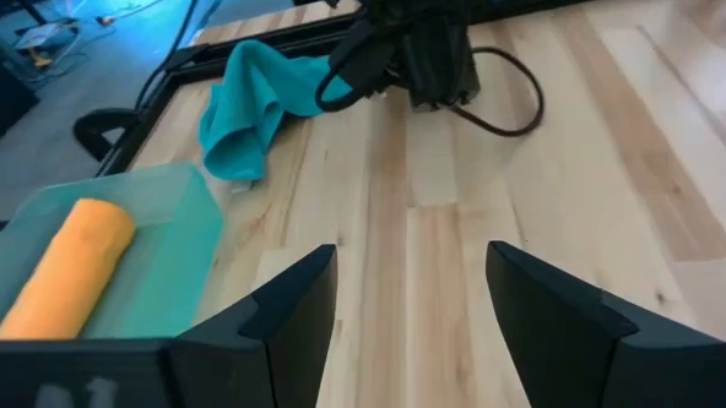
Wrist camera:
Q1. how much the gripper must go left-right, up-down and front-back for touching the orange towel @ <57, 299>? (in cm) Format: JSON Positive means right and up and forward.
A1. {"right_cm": -27.7, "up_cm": -14.4, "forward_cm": 18.3}

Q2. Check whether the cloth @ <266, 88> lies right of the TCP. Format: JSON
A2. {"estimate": false}

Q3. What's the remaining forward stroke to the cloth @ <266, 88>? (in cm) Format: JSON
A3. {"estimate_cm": 35.1}

